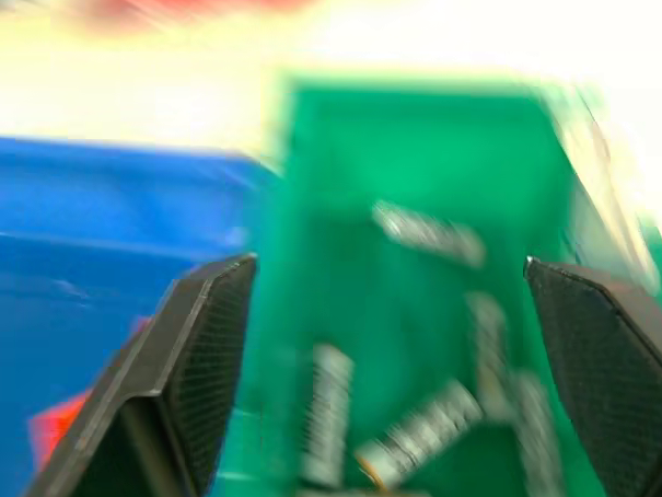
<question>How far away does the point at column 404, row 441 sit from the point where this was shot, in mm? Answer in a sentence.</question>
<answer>The camera depth at the point at column 404, row 441 is 161 mm.</answer>
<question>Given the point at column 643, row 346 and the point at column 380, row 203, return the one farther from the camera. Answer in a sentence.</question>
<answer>Of the two, the point at column 643, row 346 and the point at column 380, row 203, the farther is the point at column 380, row 203.</answer>
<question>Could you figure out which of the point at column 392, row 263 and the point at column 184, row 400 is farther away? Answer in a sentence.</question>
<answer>In this photo, of the point at column 392, row 263 and the point at column 184, row 400, the more distant one is the point at column 392, row 263.</answer>
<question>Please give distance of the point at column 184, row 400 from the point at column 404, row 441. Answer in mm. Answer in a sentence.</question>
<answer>distance from the point at column 184, row 400 to the point at column 404, row 441 is roughly 123 mm</answer>
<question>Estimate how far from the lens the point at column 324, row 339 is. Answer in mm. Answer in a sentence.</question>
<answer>The point at column 324, row 339 has a depth from the camera of 178 mm.</answer>
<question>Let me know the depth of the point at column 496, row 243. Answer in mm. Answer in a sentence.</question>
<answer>In this image, the depth of the point at column 496, row 243 is roughly 197 mm.</answer>
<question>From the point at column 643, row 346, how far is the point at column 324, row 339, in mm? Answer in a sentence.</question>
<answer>The vector from the point at column 643, row 346 to the point at column 324, row 339 has a length of 127 mm.</answer>
